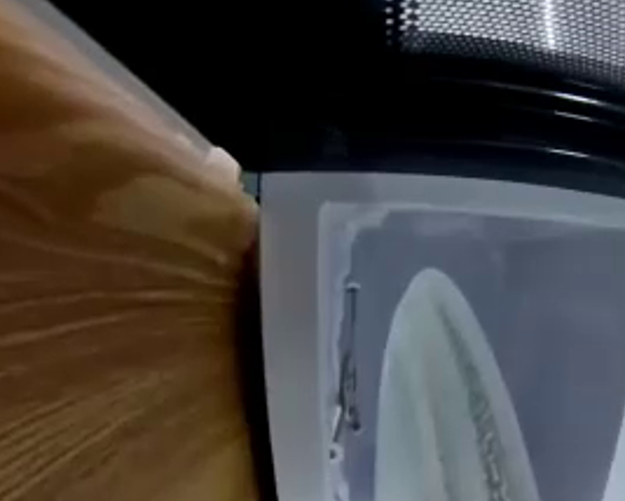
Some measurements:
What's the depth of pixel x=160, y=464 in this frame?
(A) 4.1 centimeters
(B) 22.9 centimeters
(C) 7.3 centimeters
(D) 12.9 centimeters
D
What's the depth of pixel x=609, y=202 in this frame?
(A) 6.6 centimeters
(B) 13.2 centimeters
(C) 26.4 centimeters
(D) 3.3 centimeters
B
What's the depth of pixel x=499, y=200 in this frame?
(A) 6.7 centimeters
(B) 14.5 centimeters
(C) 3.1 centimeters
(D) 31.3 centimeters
B
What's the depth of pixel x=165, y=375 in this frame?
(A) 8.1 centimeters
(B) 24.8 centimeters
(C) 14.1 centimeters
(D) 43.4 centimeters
C
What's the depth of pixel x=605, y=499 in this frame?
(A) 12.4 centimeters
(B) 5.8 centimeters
A
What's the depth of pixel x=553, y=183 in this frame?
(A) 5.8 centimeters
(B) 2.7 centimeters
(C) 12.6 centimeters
C
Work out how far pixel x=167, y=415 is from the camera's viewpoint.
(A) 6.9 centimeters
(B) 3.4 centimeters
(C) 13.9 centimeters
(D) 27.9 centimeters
C
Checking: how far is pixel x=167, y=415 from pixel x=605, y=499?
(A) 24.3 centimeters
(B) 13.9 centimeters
A
